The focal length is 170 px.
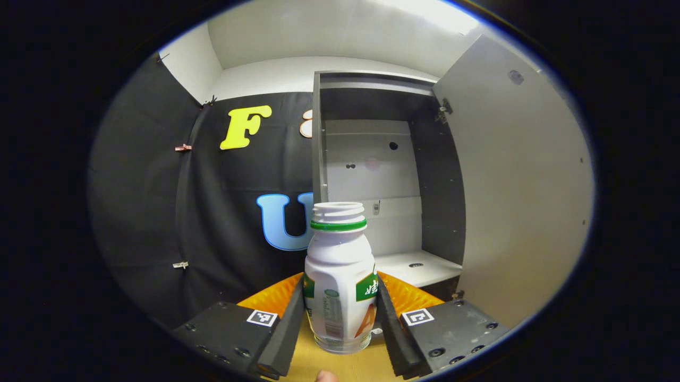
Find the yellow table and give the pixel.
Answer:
(340, 366)

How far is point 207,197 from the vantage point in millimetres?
683

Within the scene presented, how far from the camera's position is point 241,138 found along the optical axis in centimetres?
75.9

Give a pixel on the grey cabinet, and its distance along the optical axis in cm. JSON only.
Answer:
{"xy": [372, 175], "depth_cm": 61.8}

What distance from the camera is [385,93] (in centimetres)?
40.5

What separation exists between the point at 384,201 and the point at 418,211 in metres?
0.148

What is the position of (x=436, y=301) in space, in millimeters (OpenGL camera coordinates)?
(61, -77, -72)

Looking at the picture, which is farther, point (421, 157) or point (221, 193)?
point (221, 193)

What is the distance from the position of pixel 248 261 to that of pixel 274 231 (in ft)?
0.763

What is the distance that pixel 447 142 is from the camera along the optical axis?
0.402 metres

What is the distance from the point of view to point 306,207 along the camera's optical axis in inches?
29.51

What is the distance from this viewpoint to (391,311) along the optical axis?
0.233ft

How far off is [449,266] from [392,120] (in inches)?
26.01

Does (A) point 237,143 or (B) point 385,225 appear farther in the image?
(A) point 237,143

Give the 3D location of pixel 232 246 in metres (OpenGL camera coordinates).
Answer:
(-0.517, -0.294, -0.678)

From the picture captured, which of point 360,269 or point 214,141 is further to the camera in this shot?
point 214,141

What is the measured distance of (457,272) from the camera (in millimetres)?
317

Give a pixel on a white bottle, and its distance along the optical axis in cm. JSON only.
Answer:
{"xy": [340, 265], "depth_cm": 9.5}

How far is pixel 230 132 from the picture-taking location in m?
0.752

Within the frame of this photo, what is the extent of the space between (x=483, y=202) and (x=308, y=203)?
662 millimetres
